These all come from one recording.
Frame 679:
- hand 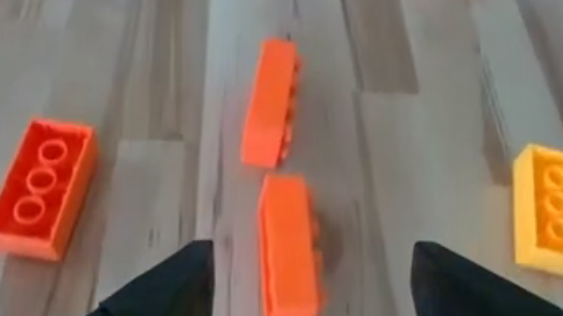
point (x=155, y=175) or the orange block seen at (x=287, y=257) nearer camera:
orange block seen at (x=287, y=257)
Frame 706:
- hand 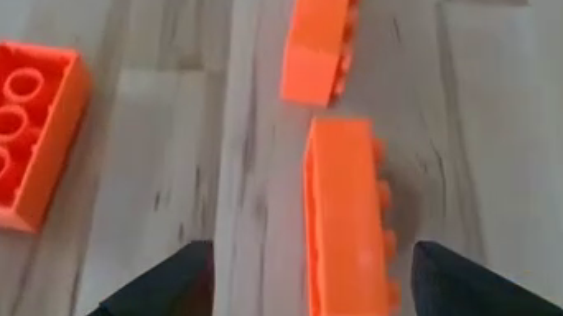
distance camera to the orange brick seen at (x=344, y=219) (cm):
16.2
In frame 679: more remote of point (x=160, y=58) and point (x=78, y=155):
point (x=160, y=58)
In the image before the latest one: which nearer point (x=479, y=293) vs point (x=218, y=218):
point (x=479, y=293)
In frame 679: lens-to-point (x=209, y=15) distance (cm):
35.1
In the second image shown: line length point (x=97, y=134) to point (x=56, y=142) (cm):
2.0
